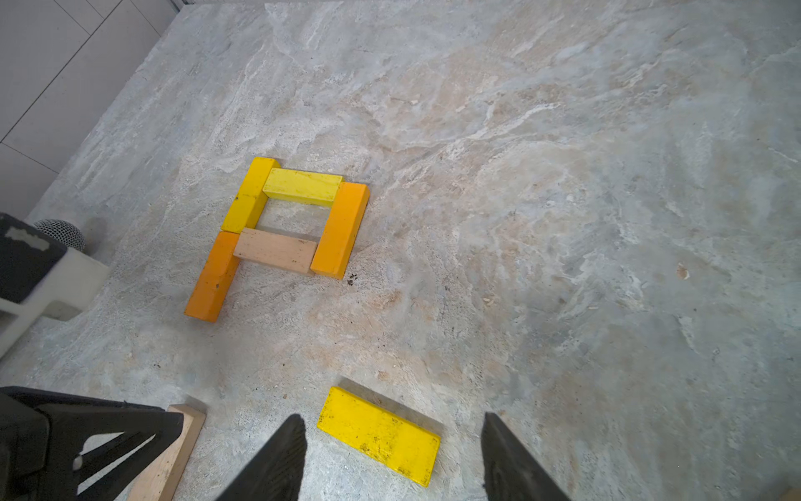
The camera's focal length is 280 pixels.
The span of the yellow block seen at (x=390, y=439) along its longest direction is 9 centimeters.
